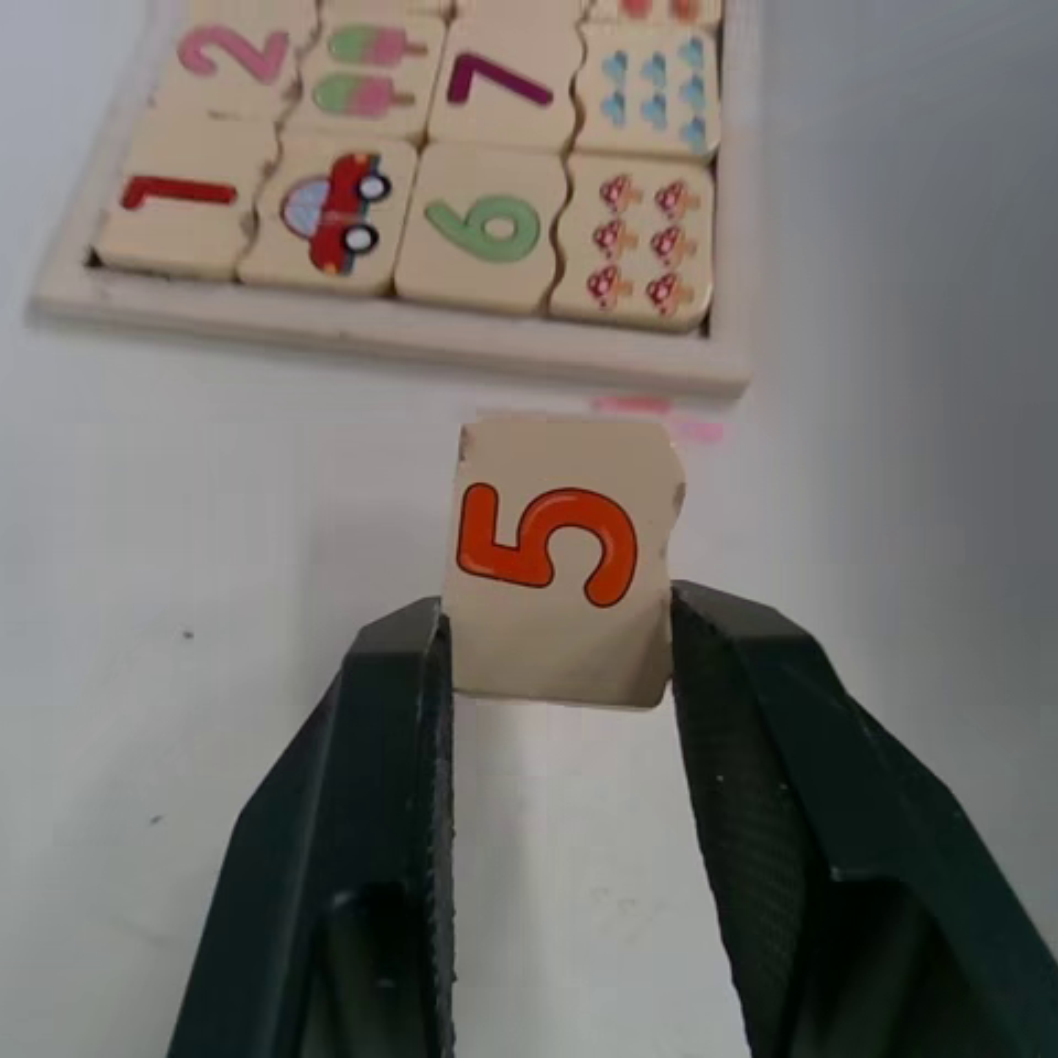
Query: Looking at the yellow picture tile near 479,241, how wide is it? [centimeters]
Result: 2.6 centimeters
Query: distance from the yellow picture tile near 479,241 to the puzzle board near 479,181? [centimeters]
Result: 1.4 centimeters
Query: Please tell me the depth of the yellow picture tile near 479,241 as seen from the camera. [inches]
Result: 6.1 inches
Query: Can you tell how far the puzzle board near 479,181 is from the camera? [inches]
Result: 6.3 inches
